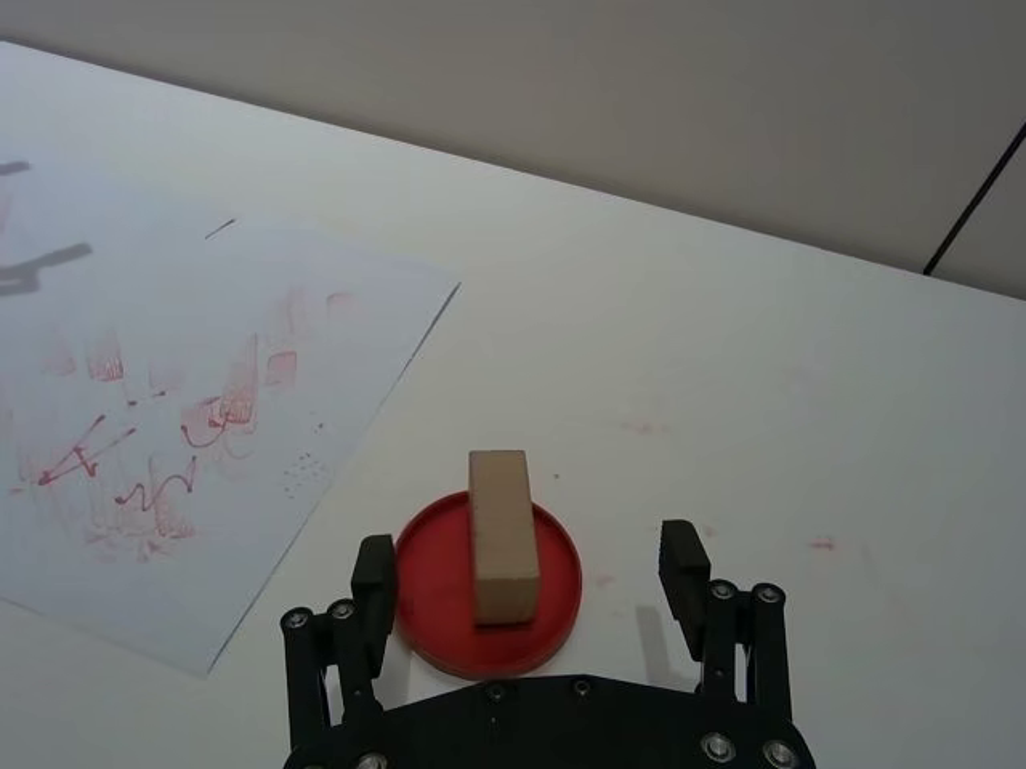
Estimate the camera's range to the stamp. Answer: 20.0 centimetres.
Determine whether the stamp is wider than 1 centimetre. Return a boolean. Answer: true
Tell me the actual length of the stamp. Answer: About 5.8 centimetres.
